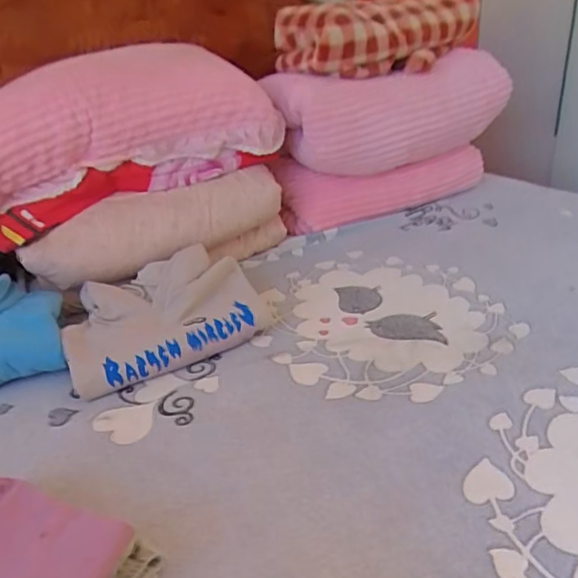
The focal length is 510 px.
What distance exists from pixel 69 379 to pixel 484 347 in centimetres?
71.5

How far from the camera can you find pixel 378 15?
123.9 centimetres

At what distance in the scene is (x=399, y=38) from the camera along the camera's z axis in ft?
4.127

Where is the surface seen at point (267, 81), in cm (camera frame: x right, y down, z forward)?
(-5.7, -55.6, 137.5)

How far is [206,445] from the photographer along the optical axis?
2.466 ft

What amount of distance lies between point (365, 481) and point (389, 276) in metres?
0.557

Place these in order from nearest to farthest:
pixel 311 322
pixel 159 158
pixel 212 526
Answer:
pixel 212 526 < pixel 311 322 < pixel 159 158

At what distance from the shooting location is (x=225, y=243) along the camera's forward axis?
1.203m

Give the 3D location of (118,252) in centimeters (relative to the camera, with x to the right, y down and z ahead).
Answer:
(-34.9, -7.5, 104.9)

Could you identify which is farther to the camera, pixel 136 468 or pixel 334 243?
pixel 334 243

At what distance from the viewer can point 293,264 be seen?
124.1cm

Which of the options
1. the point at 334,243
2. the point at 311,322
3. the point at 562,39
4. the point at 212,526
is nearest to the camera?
the point at 212,526

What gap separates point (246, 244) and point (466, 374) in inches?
24.43

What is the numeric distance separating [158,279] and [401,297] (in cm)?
49.5

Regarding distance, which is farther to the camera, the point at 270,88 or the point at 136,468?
the point at 270,88

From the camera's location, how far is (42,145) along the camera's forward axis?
97.6 centimetres

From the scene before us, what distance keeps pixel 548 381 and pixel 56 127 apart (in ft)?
3.333

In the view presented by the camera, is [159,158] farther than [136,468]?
Yes

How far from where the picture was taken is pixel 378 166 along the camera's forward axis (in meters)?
1.310

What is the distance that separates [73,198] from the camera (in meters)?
1.040

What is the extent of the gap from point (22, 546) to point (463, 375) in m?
0.646

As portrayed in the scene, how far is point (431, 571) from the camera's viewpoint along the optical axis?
0.553 m

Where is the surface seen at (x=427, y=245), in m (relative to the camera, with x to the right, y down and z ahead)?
(0.330, -0.104, 1.228)
